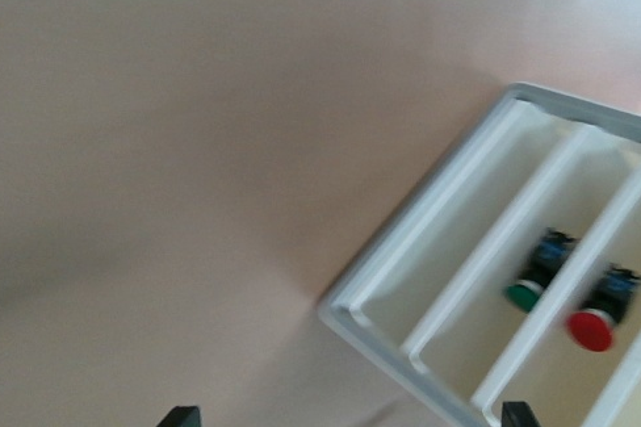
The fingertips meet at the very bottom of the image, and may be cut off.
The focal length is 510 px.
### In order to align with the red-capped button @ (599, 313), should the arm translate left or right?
Right.

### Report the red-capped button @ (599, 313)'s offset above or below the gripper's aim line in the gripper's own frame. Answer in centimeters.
Down 3.1 cm.

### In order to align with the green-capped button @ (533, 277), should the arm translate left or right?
Right.

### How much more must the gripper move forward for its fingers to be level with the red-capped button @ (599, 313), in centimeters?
23.8 cm.

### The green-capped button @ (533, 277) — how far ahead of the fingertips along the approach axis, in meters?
0.284 m.

